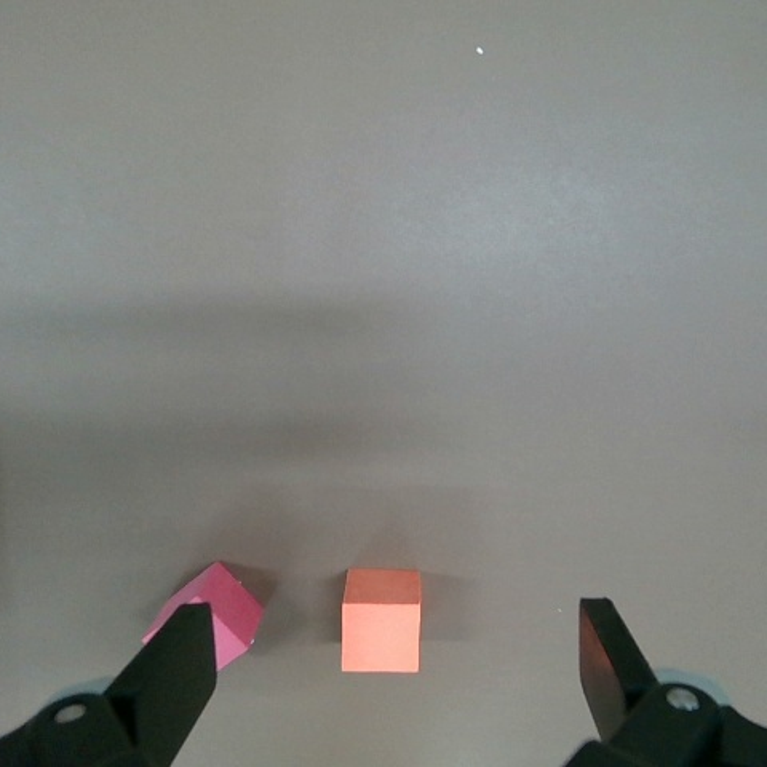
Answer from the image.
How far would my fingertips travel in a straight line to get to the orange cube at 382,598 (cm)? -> 34.7 cm
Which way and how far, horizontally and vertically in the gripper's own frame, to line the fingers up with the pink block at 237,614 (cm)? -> 15.0 cm left, 16.4 cm down
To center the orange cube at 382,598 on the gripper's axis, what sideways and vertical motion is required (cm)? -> 3.1 cm left, 14.7 cm down
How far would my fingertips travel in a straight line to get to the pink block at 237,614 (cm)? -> 39.1 cm
